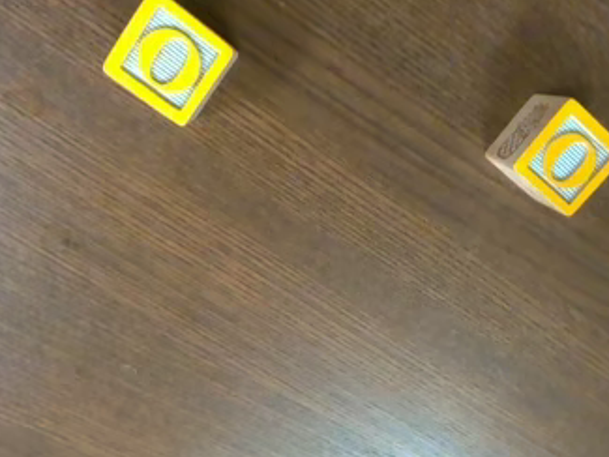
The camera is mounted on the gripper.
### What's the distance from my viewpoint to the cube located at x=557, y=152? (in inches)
8.4in

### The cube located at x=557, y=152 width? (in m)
0.041m

